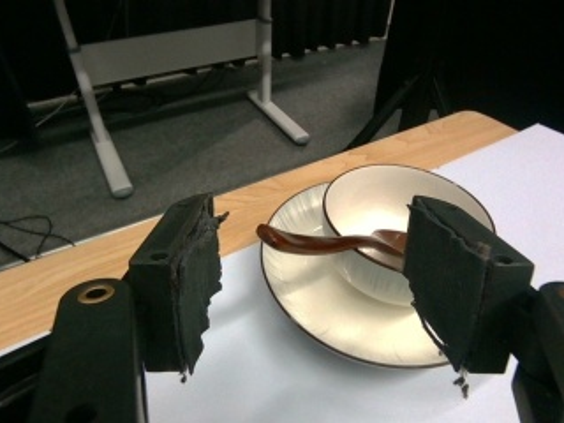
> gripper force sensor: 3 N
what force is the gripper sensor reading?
3 N
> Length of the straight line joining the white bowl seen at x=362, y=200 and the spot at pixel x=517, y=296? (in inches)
9.0 in
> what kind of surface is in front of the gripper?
it's a light wooden table partly covered with white sheets.
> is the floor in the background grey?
yes, it's grey
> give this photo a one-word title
tableware
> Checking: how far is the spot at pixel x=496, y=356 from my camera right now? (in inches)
3.1 in
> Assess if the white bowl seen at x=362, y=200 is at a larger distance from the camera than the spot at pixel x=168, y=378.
yes
